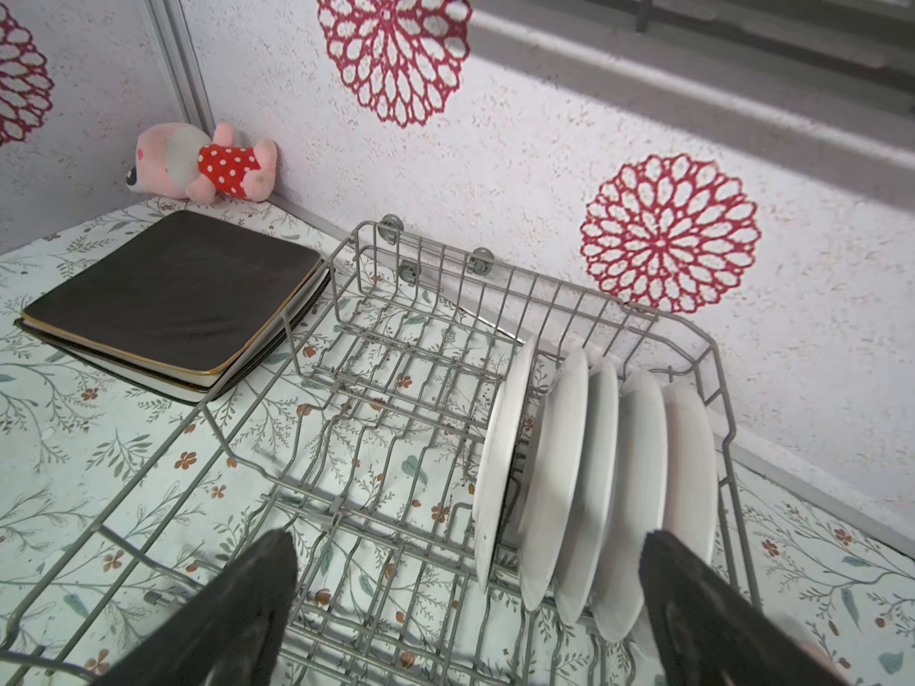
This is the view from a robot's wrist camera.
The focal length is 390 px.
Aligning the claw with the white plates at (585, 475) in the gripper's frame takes 7 centimeters to the right and 8 centimeters down.
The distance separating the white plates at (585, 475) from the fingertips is 15 centimeters.
